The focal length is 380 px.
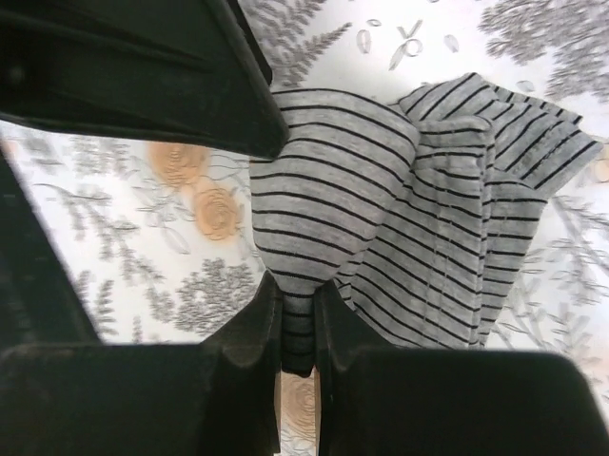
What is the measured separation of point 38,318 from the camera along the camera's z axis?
0.825ft

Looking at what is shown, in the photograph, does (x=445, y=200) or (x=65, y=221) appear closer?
(x=445, y=200)

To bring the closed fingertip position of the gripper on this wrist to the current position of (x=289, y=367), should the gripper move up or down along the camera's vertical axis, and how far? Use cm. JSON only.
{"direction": "down", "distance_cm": 2.4}

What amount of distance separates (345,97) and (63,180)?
0.198 m

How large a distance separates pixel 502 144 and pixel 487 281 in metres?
0.051

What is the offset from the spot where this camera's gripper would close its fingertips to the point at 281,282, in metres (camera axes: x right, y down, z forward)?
(-0.006, -0.003, -0.027)

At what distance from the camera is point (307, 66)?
169 millimetres

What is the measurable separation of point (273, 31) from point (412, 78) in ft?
0.227

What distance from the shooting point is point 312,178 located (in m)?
0.119

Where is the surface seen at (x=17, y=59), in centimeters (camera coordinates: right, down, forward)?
(-6.8, -4.1, 8.8)

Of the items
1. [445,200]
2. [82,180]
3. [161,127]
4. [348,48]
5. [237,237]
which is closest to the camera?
[161,127]

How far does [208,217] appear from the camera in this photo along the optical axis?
195 millimetres

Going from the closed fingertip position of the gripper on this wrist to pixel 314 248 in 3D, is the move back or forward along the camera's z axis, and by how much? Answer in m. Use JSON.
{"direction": "back", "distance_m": 0.030}

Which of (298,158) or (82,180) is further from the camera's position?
(82,180)

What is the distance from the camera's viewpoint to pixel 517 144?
0.441 feet

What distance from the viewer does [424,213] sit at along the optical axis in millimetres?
136

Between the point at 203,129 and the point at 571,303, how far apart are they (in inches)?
5.77

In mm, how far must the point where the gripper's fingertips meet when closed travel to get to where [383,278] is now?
32

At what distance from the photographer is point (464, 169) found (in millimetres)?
128

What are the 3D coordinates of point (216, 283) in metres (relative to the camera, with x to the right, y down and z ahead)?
(-0.047, 0.027, 0.197)

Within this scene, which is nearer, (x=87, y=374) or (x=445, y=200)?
(x=87, y=374)

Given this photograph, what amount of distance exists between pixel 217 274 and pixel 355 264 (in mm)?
91

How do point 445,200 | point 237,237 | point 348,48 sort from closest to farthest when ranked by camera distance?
point 445,200
point 348,48
point 237,237

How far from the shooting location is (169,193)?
20.2 cm

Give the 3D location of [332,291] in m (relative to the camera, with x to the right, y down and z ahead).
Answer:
(0.009, 0.019, 0.118)

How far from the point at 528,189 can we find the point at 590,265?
38 mm

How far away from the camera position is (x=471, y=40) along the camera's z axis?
0.144 metres
